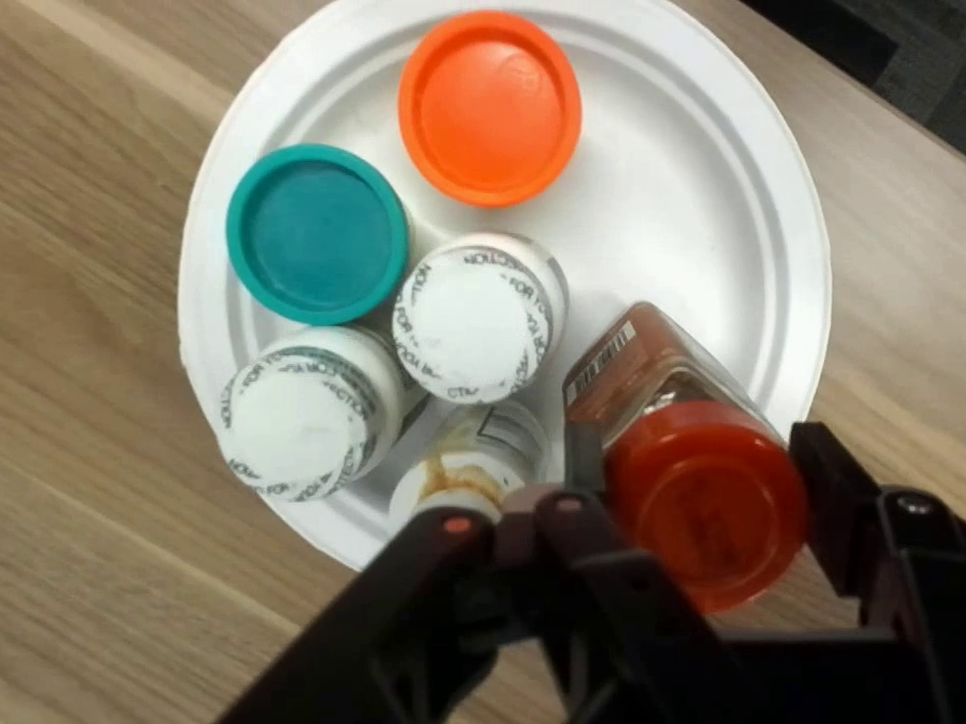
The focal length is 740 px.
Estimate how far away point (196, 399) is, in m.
0.275
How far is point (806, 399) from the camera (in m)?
0.253
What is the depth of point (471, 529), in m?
0.115
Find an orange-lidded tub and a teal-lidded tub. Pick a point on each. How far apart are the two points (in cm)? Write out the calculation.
Orange-lidded tub: at (491, 109), depth ≈ 20.0 cm
Teal-lidded tub: at (317, 234), depth ≈ 21.0 cm
Gap across the image ≈ 6.0 cm
Depth gap = 21.0 − 20.0 = 1.0 cm
Straight-line distance = √(gap across the image² + depth gap²) = √(6.0² + 1.0²) = 6.1 cm
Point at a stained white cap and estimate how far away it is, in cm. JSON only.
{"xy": [475, 458], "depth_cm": 20.2}
